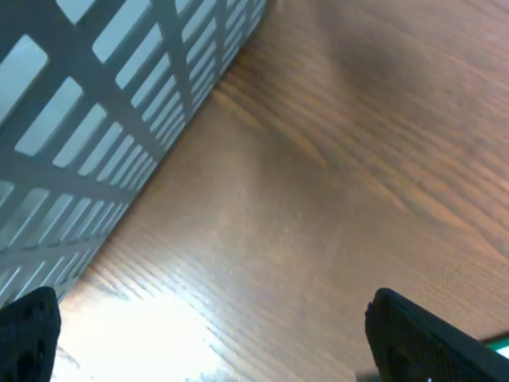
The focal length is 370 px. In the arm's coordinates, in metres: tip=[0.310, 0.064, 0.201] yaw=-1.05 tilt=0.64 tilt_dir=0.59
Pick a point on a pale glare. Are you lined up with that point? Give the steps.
Pale glare: at (151, 321)
Where the gripper would land if lowered vertically: (221, 267)
Offset right in the image ≈ -0.058 m
Offset up in the image ≈ -0.044 m
Image right, in the arm's axes = (cos(yaw), sin(yaw)) = (cos(-1.05), sin(-1.05)) = (0.498, -0.867)
Image up, in the arm's axes = (-sin(yaw), cos(yaw)) = (0.867, 0.498)
Move = offset right · image right + offset up · image up = -0.058 · (0.498, -0.867) + (-0.044) · (0.867, 0.498) = (-0.067, 0.028) m
Goal = tip + move = (0.310, 0.064) + (-0.067, 0.028) = (0.243, 0.092) m
Distance to move = √((-0.067)² + 0.028²) = 0.073 m
Lined up (within 0.02 m)? 0.073 ≥ 0.02, so no
